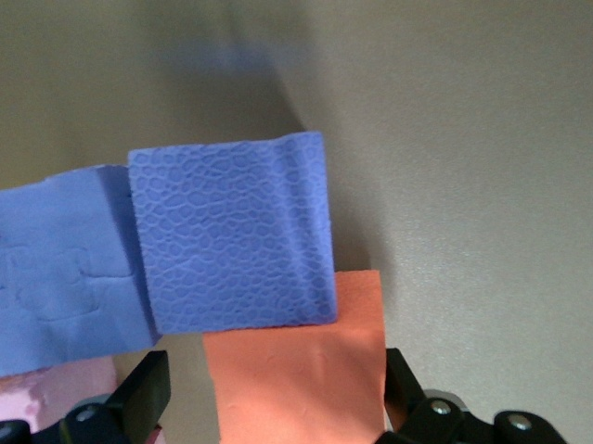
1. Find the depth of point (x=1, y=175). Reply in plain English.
Its depth is about 17.3 cm.
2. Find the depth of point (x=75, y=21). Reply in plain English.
Its depth is about 16.1 cm.
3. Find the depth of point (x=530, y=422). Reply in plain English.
Its depth is about 9.2 cm.
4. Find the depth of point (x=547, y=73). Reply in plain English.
Its depth is about 15.4 cm.
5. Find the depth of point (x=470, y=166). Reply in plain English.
Its depth is about 16.2 cm.
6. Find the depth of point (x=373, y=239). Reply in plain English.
Its depth is about 16.9 cm.
